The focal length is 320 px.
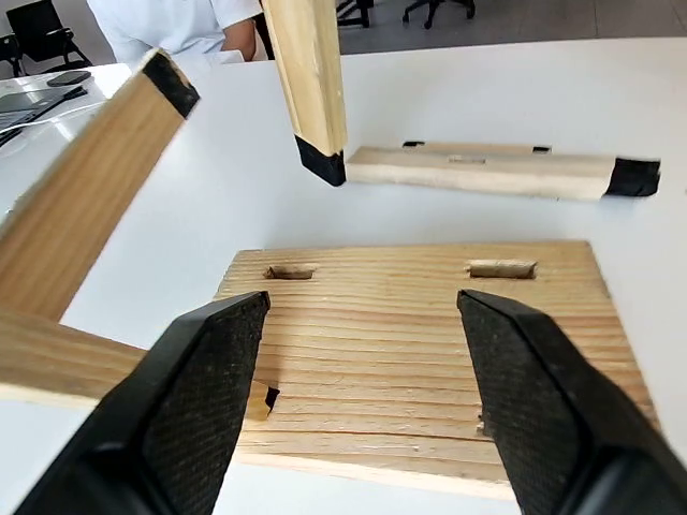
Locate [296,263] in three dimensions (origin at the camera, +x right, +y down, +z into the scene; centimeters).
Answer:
(-3.8, -1.0, 21.3)

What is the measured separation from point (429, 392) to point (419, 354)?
1.8 centimetres

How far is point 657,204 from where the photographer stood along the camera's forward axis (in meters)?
0.227

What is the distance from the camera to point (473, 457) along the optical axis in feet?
0.409

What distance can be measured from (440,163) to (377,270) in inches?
5.44

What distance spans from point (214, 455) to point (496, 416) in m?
0.063

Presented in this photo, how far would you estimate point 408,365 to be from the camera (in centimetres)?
15.2

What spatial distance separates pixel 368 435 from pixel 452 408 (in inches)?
1.45

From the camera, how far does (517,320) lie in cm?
7.0

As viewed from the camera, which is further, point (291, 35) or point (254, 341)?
point (291, 35)

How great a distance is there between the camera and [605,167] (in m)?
0.233

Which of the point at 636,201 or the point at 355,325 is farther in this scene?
the point at 636,201

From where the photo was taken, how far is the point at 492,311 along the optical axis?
7.8 centimetres

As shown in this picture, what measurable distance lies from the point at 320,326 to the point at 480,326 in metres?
0.105

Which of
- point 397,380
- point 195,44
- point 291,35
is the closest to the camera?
point 397,380

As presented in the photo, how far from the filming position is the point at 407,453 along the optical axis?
0.130 metres

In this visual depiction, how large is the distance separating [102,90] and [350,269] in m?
0.837

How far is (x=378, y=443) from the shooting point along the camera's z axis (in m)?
0.134

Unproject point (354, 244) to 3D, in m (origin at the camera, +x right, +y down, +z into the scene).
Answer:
(0.000, -0.028, 0.262)

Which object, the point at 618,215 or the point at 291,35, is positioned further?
the point at 618,215

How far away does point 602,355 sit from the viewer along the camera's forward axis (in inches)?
5.80

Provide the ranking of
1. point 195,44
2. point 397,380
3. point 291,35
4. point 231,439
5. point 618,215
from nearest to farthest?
1. point 231,439
2. point 397,380
3. point 291,35
4. point 618,215
5. point 195,44

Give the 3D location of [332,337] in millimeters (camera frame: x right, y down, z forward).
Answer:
(-12, 31, 169)
